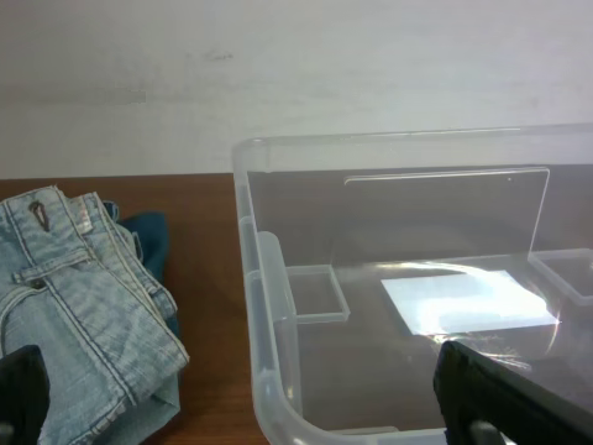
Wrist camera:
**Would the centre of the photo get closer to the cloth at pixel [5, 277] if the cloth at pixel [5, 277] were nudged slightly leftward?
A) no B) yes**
A

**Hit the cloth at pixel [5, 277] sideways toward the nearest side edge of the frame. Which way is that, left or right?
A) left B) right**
A

